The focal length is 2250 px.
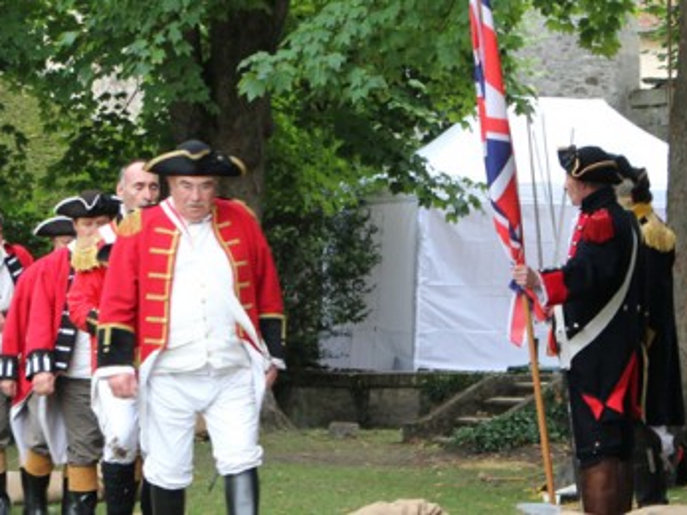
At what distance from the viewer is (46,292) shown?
38.0ft

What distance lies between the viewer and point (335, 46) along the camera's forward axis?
1750cm

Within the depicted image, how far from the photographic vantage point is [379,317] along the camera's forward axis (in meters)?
28.5

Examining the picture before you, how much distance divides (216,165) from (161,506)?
142cm

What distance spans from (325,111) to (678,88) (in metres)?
11.1

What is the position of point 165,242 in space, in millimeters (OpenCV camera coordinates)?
(-731, -61, 9235)

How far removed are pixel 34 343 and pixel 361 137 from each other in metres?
13.8

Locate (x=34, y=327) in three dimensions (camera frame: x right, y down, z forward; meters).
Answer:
(-1.58, 0.36, 11.49)

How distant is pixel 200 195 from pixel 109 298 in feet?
1.92

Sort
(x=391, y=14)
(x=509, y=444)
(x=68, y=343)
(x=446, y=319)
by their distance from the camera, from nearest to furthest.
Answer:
(x=68, y=343)
(x=391, y=14)
(x=509, y=444)
(x=446, y=319)

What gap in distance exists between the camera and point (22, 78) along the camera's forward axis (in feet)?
70.9

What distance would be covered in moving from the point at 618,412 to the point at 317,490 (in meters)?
6.27

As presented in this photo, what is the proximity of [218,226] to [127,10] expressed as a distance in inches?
419

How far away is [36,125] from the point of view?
29427 millimetres

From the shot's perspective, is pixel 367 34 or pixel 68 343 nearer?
pixel 68 343

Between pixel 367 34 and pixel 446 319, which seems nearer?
pixel 367 34

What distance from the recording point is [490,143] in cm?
1026

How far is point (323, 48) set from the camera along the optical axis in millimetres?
17594

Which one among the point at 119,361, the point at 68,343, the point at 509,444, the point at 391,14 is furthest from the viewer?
the point at 509,444

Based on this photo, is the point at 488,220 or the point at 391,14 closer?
the point at 391,14

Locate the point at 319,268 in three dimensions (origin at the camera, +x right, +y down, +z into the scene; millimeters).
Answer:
(-288, 132, 27266)

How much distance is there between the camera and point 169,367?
9.20 metres

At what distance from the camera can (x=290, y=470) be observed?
59.8 ft
